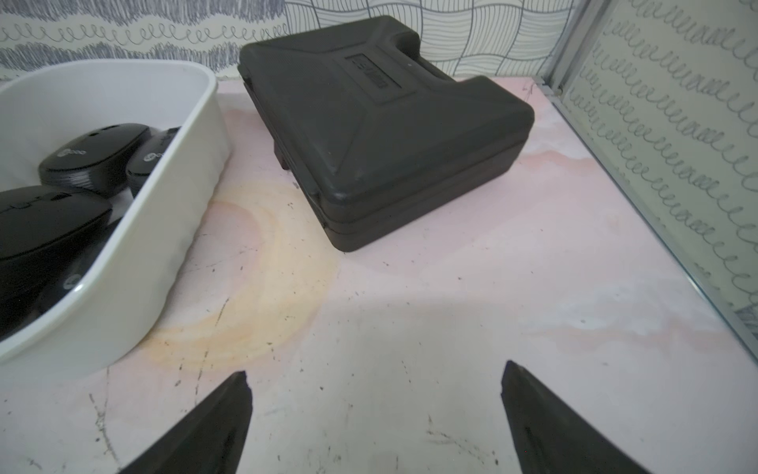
**offset fingertips→the white box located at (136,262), gripper frame, all three axes
Measure in inches. No need to be exact. Number only. Use signs: + is right and up and forward.**
[-5, 0, 2]

**Distance from the jaw tips to the shut black case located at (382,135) along the approach axis? Measure in inches. No need to be exact. Number only.**
5

